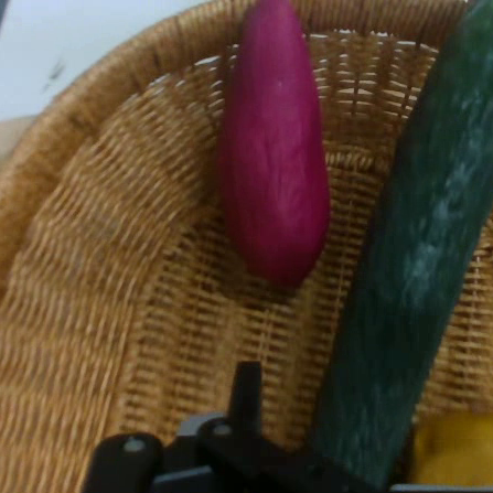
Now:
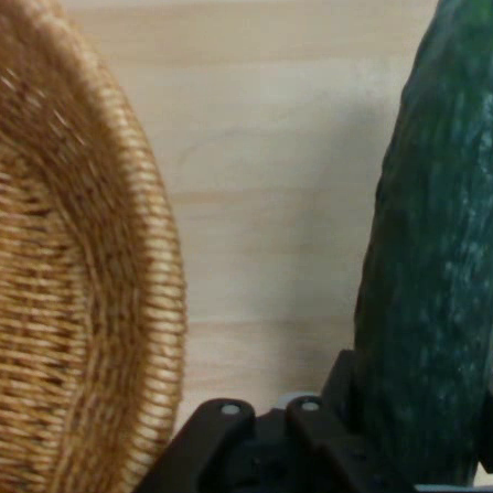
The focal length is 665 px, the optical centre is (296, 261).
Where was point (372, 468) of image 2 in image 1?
on the gripper
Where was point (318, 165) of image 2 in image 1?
out of view
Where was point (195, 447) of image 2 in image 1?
on the gripper
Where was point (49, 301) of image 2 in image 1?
[487, 288]
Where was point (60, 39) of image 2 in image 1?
out of view
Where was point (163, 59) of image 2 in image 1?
out of view
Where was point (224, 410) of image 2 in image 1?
on the gripper
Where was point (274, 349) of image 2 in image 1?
out of view
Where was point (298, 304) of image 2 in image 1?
out of view
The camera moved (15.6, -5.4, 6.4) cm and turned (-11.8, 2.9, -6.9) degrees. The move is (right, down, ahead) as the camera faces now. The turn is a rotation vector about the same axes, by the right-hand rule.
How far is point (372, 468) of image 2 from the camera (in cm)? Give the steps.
Match in image 1: it moves with the camera, so can't triangulate
Depth ≈ 10.6 cm
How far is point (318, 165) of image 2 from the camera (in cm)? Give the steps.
Match in image 1: out of view, so can't triangulate
Depth ≈ 24.2 cm
